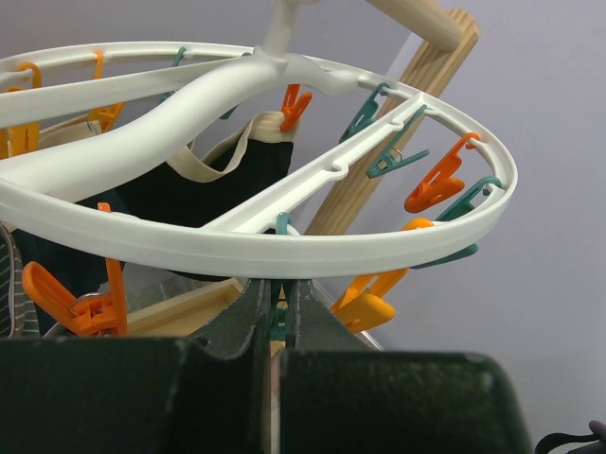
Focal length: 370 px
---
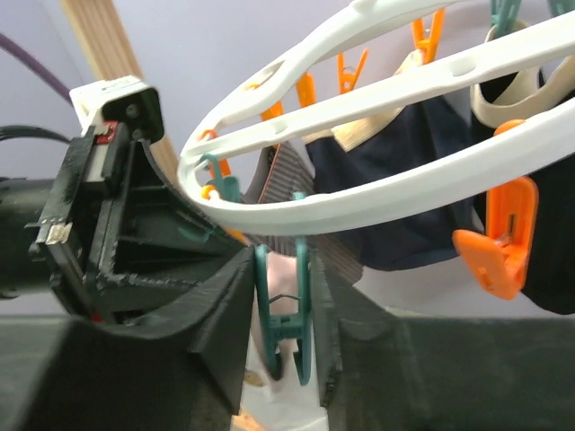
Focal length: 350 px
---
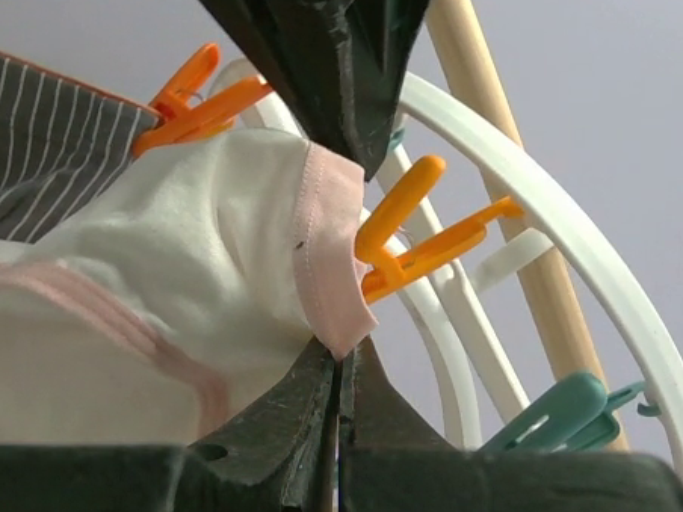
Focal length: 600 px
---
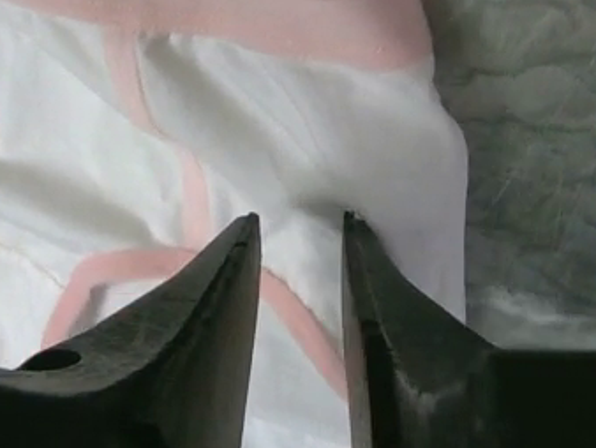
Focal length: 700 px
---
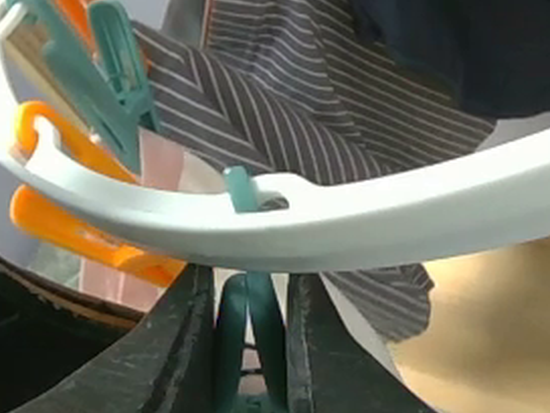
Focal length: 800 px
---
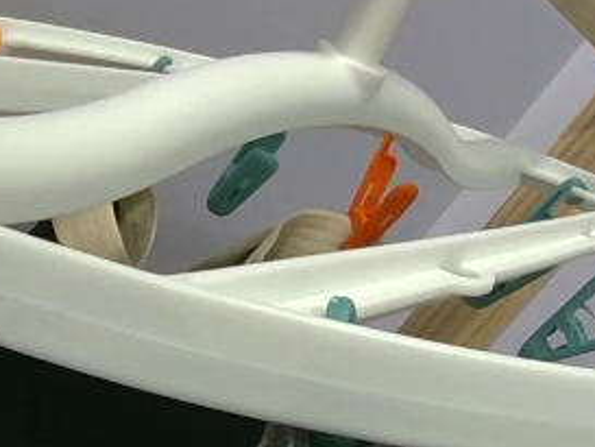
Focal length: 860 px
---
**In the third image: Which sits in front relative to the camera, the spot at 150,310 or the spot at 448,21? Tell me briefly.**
the spot at 150,310

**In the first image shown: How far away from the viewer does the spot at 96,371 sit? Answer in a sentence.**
The camera is 0.032 meters from the spot at 96,371.

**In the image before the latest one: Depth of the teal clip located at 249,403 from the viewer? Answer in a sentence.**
It's roughly 0.139 meters from the lens.

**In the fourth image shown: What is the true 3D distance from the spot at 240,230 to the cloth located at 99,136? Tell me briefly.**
Just about 0.069 meters.

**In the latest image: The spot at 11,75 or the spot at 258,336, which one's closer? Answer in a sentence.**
Pretty sure it's the spot at 258,336.

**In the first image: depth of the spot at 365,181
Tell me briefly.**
About 0.469 meters from the camera.

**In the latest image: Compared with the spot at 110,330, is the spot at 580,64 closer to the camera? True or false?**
false

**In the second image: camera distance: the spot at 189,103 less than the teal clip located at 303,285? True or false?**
false

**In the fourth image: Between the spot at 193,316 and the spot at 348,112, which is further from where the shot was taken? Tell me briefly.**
Looks like the spot at 348,112.

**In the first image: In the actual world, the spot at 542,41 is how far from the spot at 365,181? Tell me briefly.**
roughly 0.422 meters

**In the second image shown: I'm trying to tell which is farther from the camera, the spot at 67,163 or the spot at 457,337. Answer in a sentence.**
My answer is the spot at 67,163.

